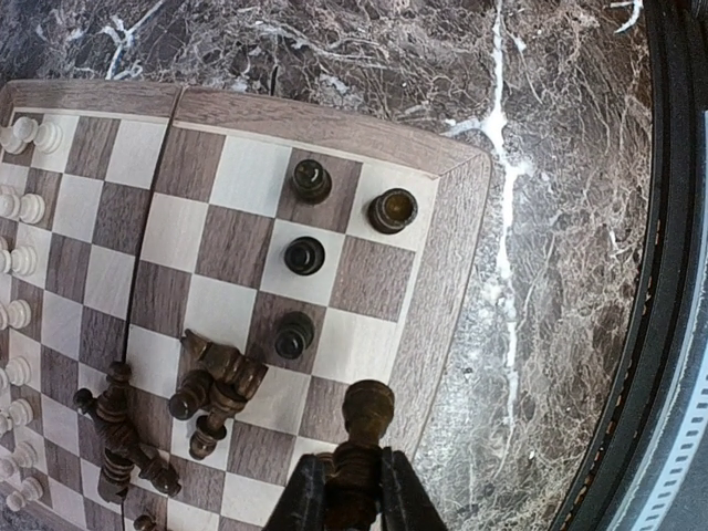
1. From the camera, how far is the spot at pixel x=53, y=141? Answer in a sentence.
The depth at the spot at pixel x=53, y=141 is 5.8 inches.
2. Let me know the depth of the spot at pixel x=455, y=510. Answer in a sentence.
From the viewpoint of this photo, the spot at pixel x=455, y=510 is 7.4 inches away.
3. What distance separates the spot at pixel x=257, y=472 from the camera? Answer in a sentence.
From where the picture was taken, the spot at pixel x=257, y=472 is about 6.3 inches away.
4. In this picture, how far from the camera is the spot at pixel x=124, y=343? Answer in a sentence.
In this image, the depth of the spot at pixel x=124, y=343 is roughly 6.2 inches.
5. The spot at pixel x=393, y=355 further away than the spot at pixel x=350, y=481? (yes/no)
Yes.
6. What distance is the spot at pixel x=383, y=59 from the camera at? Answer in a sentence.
The camera is separated from the spot at pixel x=383, y=59 by 6.9 inches.
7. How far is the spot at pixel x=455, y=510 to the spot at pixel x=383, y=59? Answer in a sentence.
From the spot at pixel x=455, y=510 to the spot at pixel x=383, y=59 it is 10.1 inches.
